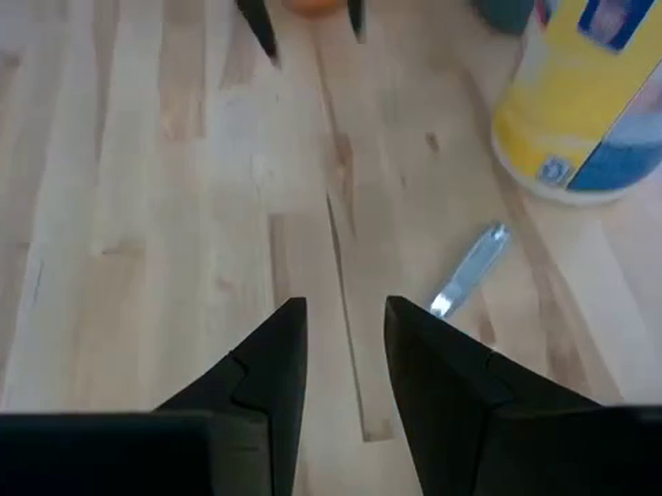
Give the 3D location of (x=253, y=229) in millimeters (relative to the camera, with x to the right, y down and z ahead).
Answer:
(-55, -13, 312)

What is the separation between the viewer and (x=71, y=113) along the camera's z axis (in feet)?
1.213

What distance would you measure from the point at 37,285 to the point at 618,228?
393 millimetres

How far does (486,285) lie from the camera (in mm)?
286

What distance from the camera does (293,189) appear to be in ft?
1.066

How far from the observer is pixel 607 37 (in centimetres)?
20.2

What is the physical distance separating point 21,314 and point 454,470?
0.318 m

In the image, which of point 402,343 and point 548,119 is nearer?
point 402,343

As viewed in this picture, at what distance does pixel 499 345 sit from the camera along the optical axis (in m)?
0.269

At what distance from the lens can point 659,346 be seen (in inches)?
10.42

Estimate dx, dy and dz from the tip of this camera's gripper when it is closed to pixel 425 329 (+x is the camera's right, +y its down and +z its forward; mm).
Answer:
(12, -3, -23)

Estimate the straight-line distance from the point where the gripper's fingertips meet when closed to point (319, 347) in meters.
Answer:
0.170

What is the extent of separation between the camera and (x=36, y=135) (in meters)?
0.361

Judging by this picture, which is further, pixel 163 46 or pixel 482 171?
pixel 163 46

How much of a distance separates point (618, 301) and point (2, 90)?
0.513 meters

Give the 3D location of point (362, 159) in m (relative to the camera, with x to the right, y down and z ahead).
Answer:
(0.023, -0.066, 0.333)

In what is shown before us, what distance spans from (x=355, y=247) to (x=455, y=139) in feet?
0.380

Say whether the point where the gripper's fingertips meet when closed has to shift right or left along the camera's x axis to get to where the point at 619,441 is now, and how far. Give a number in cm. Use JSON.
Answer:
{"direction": "right", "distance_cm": 1.8}

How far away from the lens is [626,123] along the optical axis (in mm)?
235

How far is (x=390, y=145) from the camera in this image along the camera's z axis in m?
0.338

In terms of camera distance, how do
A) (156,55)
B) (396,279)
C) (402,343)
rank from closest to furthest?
1. (402,343)
2. (396,279)
3. (156,55)

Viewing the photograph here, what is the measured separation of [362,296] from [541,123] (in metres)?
0.147

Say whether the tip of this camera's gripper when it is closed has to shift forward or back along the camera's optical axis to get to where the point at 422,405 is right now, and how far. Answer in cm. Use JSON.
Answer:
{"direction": "back", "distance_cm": 2.7}

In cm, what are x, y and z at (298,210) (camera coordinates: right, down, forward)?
(-2.3, -2.7, 31.7)

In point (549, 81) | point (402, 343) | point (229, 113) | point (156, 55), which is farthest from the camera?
point (156, 55)

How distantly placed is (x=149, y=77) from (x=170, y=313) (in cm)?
22.0

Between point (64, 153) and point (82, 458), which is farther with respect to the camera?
point (64, 153)
